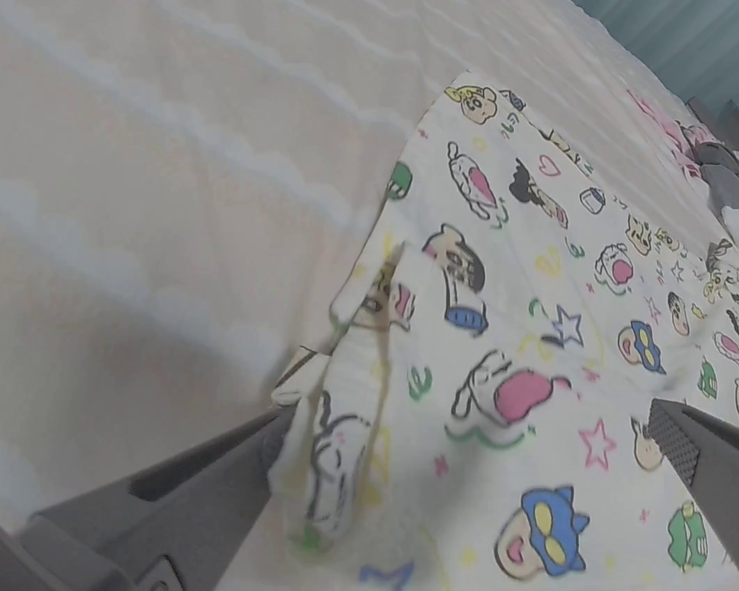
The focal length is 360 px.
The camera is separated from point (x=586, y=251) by 23 centimetres.
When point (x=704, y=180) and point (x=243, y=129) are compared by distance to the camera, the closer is point (x=243, y=129).
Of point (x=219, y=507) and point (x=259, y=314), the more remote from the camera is point (x=259, y=314).
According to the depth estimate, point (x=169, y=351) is 13 centimetres from the camera.
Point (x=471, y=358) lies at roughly 15 centimetres from the camera.
